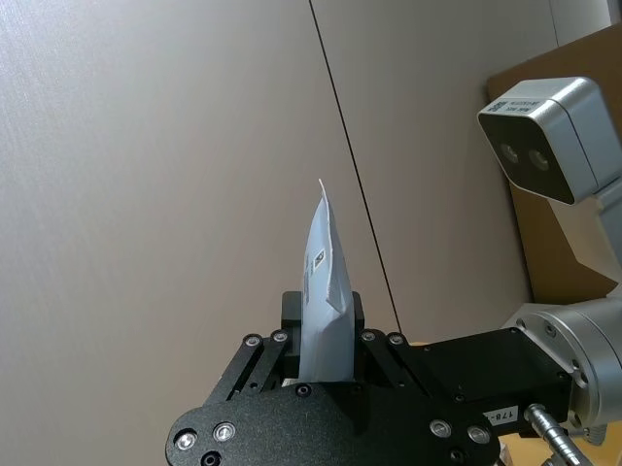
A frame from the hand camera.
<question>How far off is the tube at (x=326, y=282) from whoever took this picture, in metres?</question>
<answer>0.147 metres.</answer>
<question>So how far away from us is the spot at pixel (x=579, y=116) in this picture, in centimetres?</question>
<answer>12.5 centimetres.</answer>
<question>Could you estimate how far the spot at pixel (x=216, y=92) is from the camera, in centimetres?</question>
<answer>43.7 centimetres.</answer>
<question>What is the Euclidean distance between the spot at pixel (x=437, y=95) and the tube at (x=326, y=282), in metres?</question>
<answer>0.650 metres.</answer>
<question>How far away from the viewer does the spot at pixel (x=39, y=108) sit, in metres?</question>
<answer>0.332 metres.</answer>
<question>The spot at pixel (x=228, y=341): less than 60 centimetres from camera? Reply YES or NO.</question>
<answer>YES.</answer>
